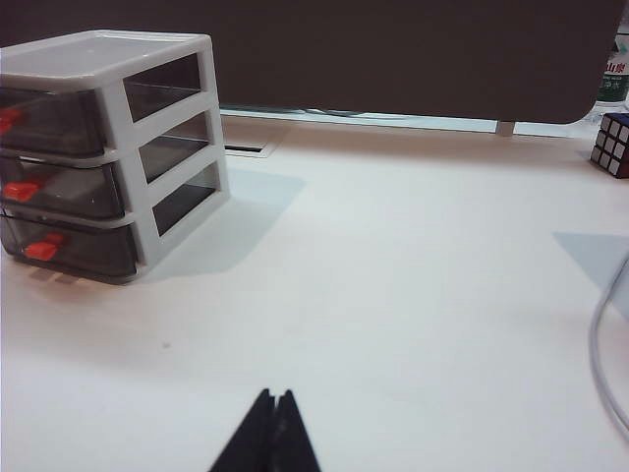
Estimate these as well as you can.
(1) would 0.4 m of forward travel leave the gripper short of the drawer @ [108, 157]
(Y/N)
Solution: N.
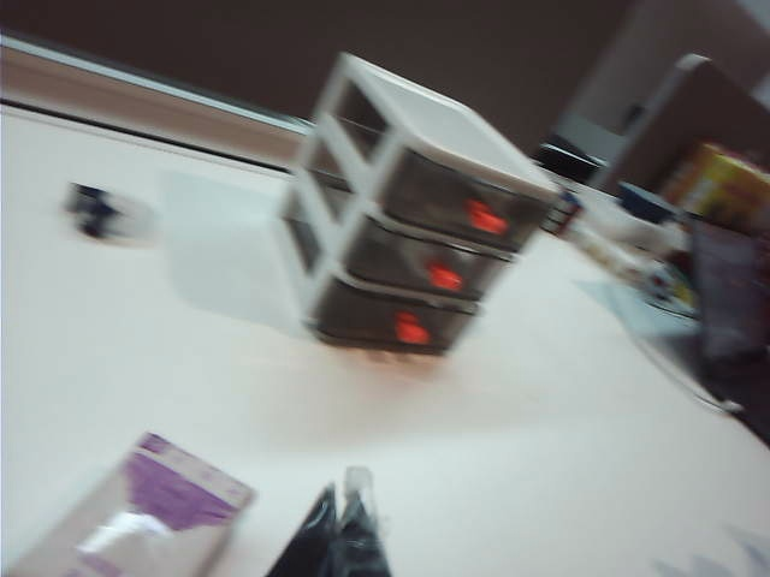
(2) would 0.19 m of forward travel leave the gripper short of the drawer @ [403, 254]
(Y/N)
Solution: Y.
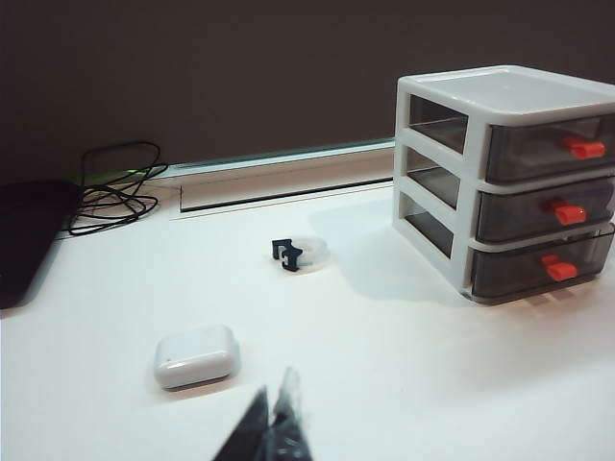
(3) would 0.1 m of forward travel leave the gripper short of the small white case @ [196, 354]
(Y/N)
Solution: Y.
